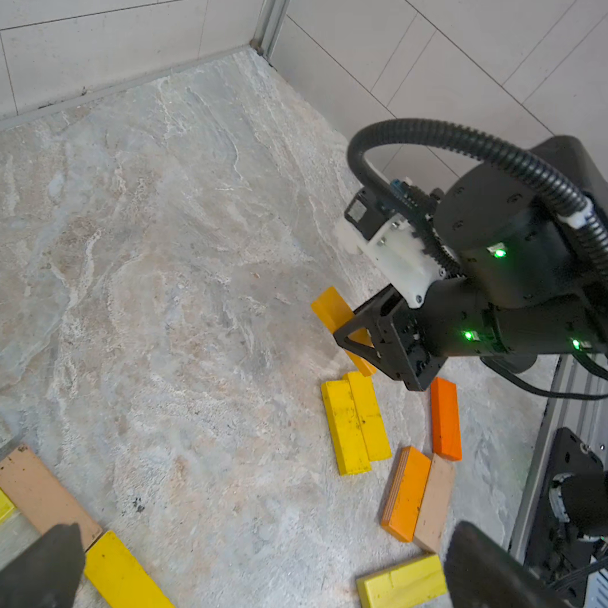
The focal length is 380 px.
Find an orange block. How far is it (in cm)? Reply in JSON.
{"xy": [446, 402], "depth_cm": 46.2}
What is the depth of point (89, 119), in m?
0.465
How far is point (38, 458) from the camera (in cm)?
28.9
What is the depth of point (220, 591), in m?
0.304
